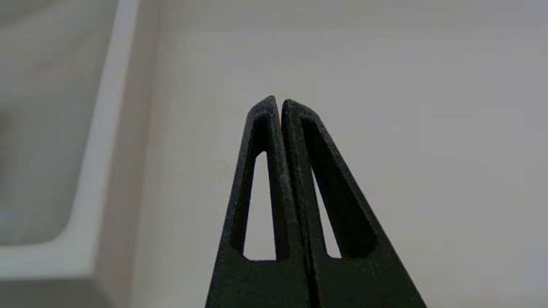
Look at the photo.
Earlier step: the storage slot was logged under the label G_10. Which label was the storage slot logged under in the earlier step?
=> The storage slot was logged under the label G_10.
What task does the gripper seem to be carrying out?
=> No specific task is clear, as the gripper is just closed with nothing visibly held in it.
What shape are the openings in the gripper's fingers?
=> They are long and narrow, tapering toward the fingertips.
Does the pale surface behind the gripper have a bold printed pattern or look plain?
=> It looks plain, with no bold printed pattern.
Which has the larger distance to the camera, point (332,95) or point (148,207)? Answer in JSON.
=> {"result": "point (332,95)"}
